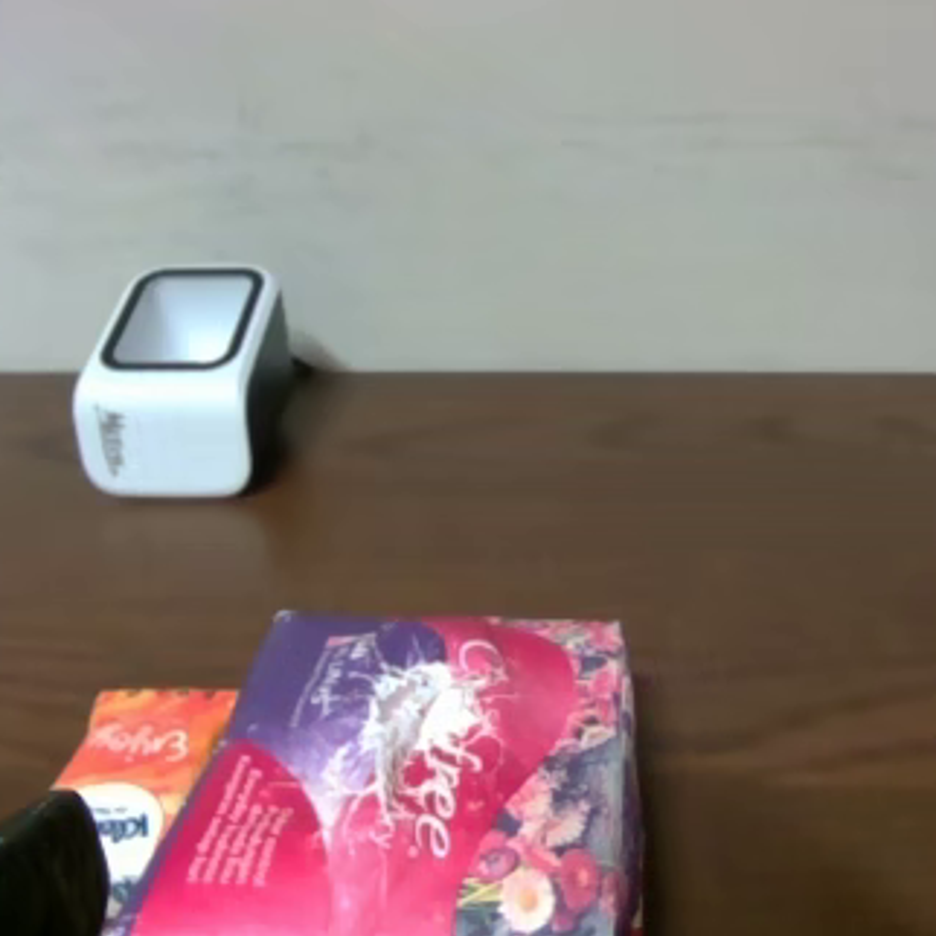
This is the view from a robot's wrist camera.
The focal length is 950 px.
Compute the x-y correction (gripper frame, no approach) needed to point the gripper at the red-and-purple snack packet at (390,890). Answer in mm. It's 38 millimeters left and 99 millimeters down in the gripper's frame.
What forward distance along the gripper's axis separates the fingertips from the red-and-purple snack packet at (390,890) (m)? 0.090 meters along the approach axis.
